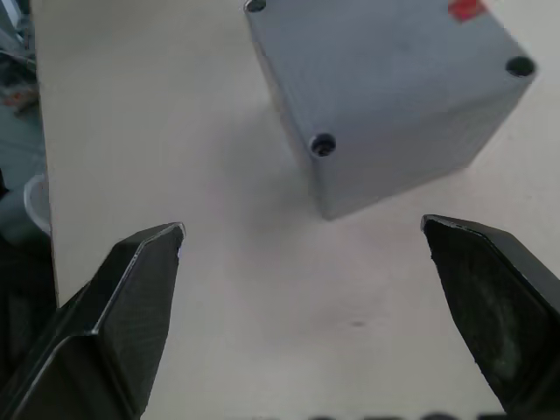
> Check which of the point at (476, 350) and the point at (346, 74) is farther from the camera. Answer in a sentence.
The point at (346, 74) is the more distant one.
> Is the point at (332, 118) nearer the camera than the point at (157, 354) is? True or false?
False
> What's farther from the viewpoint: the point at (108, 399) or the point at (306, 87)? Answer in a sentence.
The farther one is the point at (306, 87).
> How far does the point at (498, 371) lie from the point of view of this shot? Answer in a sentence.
Its depth is about 2.7 inches.
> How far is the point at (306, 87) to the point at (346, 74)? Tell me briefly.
About 0.6 inches.
